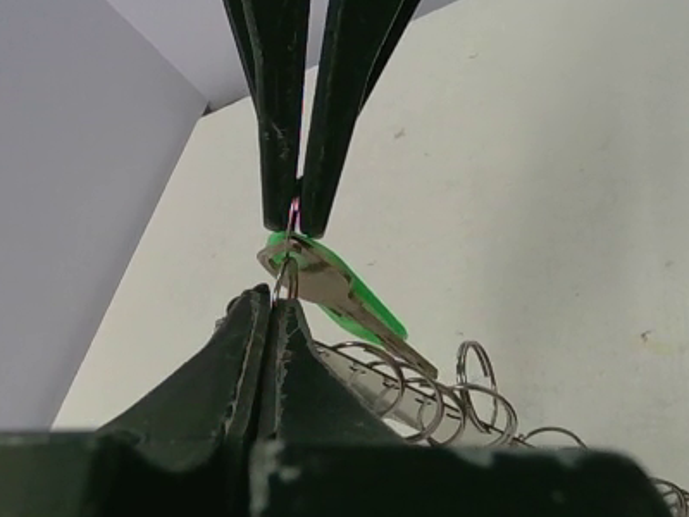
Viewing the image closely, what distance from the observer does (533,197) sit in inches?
19.21

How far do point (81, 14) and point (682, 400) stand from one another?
0.80 m

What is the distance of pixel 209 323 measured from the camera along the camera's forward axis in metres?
0.63

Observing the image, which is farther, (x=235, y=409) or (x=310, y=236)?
(x=310, y=236)

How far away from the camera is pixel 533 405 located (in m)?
0.40

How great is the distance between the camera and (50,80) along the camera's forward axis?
781 mm

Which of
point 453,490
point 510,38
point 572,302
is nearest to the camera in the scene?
point 453,490

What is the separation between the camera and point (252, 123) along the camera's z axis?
0.83 meters

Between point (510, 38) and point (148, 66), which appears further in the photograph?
point (148, 66)

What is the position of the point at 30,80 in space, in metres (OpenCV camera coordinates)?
(-0.369, -0.209, 0.760)

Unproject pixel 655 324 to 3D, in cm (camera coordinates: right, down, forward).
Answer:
(16.9, 3.6, 38.2)

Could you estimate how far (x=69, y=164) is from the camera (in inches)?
30.97

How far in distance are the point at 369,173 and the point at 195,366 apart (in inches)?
21.00

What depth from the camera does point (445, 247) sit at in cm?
51.2

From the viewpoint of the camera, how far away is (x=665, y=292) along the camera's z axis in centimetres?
38.9

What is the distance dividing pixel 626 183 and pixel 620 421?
0.16m

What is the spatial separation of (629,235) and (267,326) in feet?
1.17

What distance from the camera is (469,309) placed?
1.525ft

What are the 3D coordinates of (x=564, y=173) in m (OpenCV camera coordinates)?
(0.153, -0.060, 0.483)

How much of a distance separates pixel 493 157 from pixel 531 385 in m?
0.20

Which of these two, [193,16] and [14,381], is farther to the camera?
[193,16]

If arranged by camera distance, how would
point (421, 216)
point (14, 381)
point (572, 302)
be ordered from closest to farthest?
point (572, 302)
point (421, 216)
point (14, 381)

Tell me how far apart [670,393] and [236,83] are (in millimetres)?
744
